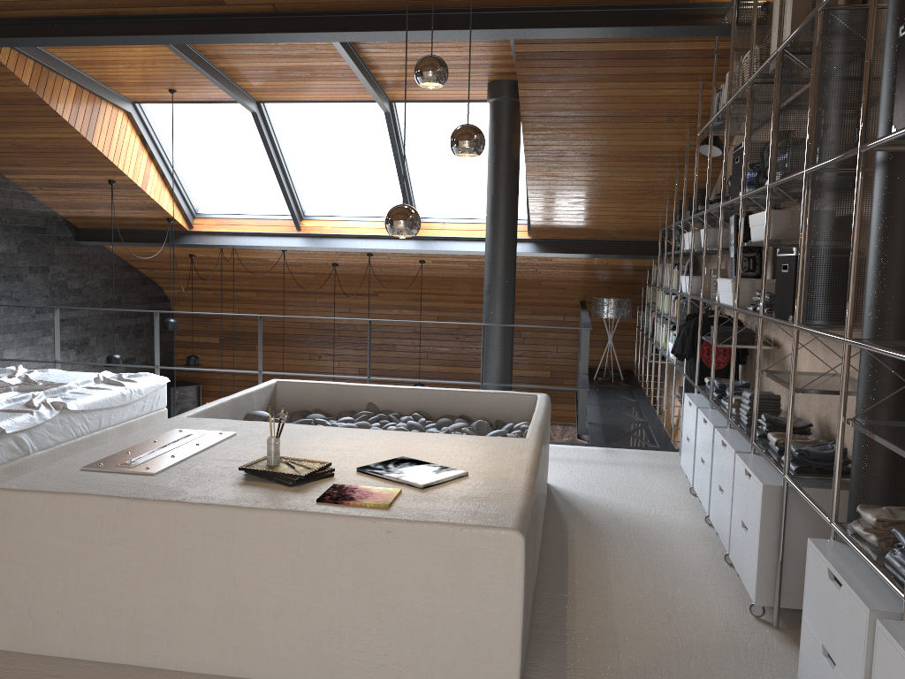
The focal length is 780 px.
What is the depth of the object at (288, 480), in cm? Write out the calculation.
Edges: (245, 473), (334, 470)
Actual size ≈ 33.5 cm
Size in the image = √((334 − 245)² + (473 − 470)²) = 89 px
Distance = focal length × actual size ÷ size in the image = 780 × 33.5 ÷ 89 = 293.6 cm
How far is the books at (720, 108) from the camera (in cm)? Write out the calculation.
Edges: (721, 90), (719, 121)
Actual size ≈ 21.1 cm
Size in the image = √((721 − 719)² + (121 − 90)²) = 31 px
Distance = focal length × actual size ÷ size in the image = 780 × 21.1 ÷ 31 = 530.9 cm
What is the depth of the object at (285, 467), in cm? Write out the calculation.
Edges: (243, 465), (333, 468)
Actual size ≈ 33.7 cm
Size in the image = √((333 − 243)² + (468 − 465)²) = 90 px
Distance = focal length × actual size ÷ size in the image = 780 × 33.7 ÷ 90 = 292.1 cm
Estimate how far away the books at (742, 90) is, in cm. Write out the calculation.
Edges: (741, 69), (741, 104)
Actual size ≈ 20.4 cm
Size in the image = 104 − 69 = 35 px
Distance = focal length × actual size ÷ size in the image = 780 × 20.4 ÷ 35 = 454.6 cm
